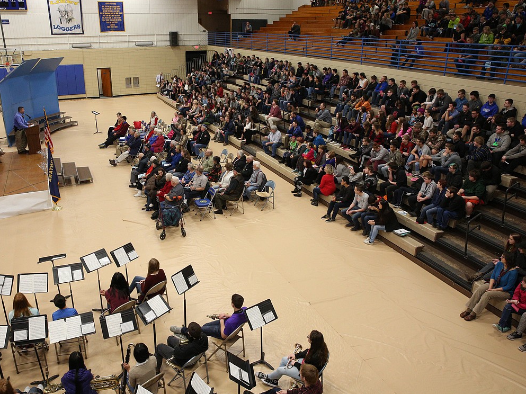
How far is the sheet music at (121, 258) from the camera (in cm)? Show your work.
Endpoints: (116, 249), (124, 265)
Actual span ≈ 29.4 cm
Span in the image = sqrt((124 - 116)^2 + (265 - 249)^2) = 18 px
Focal length ≈ 410 px
Depth = focal length * actual span / span in the image = 410 * 29.4 / 18 = 669.7 cm
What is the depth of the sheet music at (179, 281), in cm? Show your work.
Endpoints: (175, 273), (183, 293)
Actual span ≈ 30.9 cm
Span in the image = sqrt((183 - 175)^2 + (293 - 273)^2) = 22 px
Depth = focal length * actual span / span in the image = 410 * 30.9 / 22 = 575.9 cm
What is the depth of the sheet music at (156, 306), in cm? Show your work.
Endpoints: (153, 297), (164, 314)
Actual span ≈ 27.0 cm
Span in the image = sqrt((164 - 153)^2 + (314 - 297)^2) = 20 px
Depth = focal length * actual span / span in the image = 410 * 27.0 / 20 = 553.5 cm
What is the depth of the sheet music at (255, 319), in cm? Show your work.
Endpoints: (250, 307), (259, 328)
Actual span ≈ 28.8 cm
Span in the image = sqrt((259 - 250)^2 + (328 - 307)^2) = 23 px
Depth = focal length * actual span / span in the image = 410 * 28.8 / 23 = 513.4 cm
